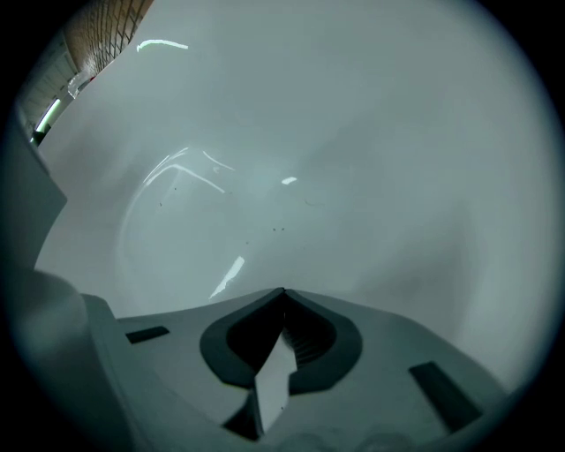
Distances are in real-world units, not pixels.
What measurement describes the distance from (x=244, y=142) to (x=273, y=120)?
0.163 feet

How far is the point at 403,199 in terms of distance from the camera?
98 millimetres

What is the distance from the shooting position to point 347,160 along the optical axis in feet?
0.38

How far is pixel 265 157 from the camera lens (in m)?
0.16

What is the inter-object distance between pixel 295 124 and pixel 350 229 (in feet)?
0.42

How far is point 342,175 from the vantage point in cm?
12.6

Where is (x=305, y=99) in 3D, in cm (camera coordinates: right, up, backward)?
(2.2, 12.5, -10.7)

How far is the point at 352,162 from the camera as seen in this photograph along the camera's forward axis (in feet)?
0.38

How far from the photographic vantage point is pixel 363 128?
0.10 m

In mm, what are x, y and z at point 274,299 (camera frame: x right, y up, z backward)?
(-7, -58, -91)

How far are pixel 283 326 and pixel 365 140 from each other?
18.1 cm

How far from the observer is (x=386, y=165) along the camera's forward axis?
0.10 m

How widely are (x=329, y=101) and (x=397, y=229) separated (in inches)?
5.52

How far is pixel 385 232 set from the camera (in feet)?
0.37

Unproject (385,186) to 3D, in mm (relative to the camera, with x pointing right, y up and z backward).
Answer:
(93, 32, -103)

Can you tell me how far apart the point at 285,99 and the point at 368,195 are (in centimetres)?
13.6

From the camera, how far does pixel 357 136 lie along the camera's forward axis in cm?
10.2
